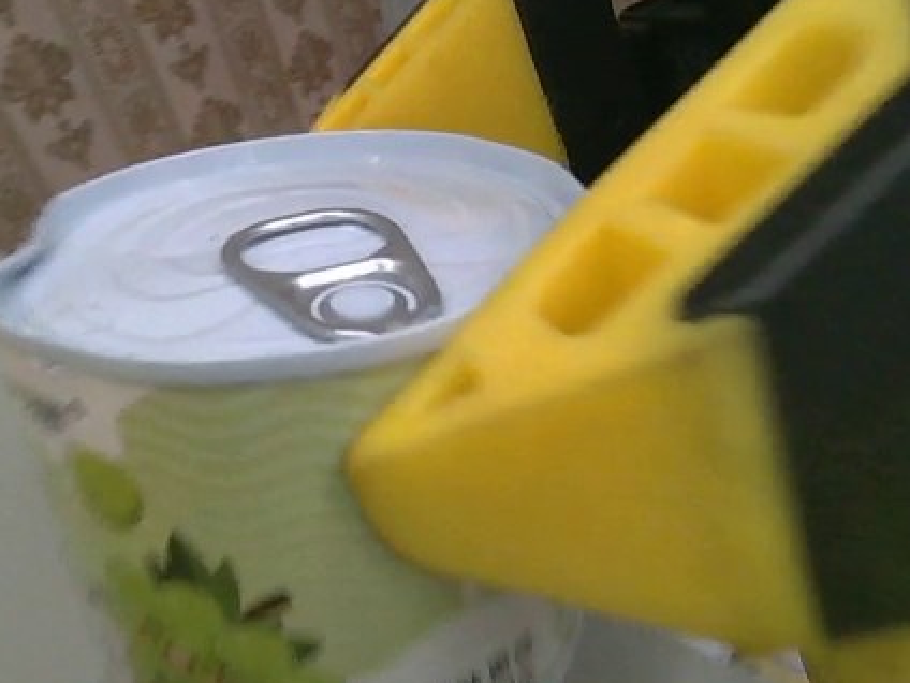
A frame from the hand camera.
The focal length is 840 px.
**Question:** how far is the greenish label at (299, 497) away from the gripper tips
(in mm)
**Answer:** roughly 23 mm

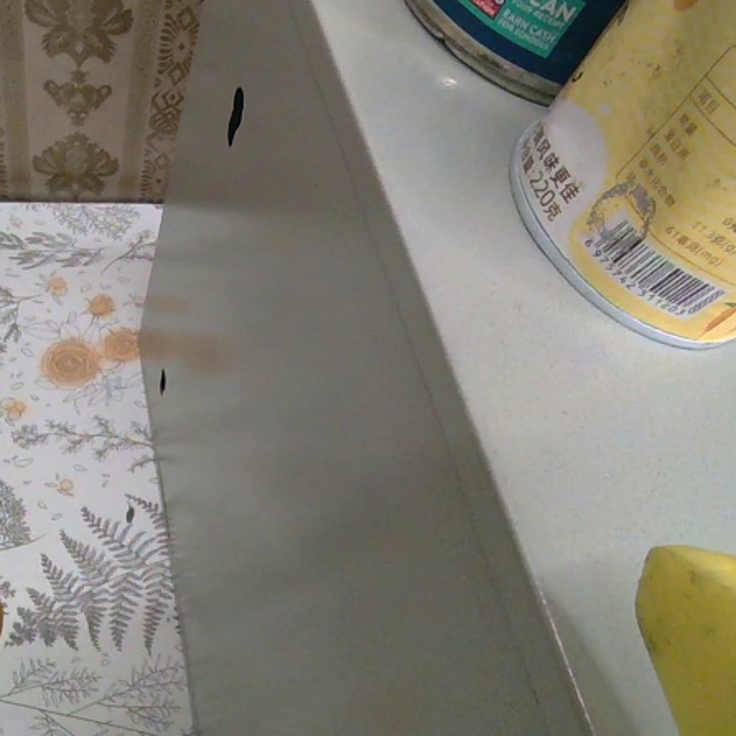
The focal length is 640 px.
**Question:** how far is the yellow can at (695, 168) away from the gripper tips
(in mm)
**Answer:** roughly 101 mm

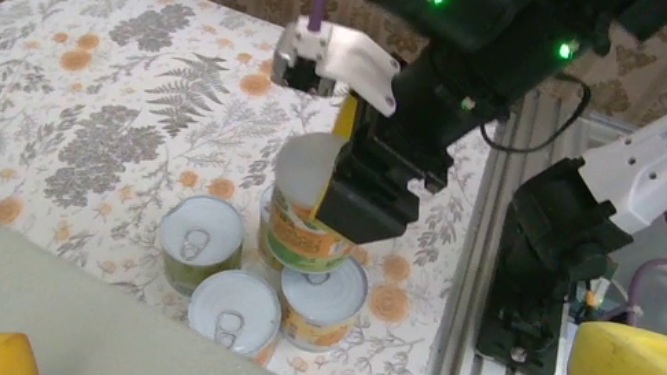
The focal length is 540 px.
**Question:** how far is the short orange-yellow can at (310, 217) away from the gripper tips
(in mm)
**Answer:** roughly 249 mm

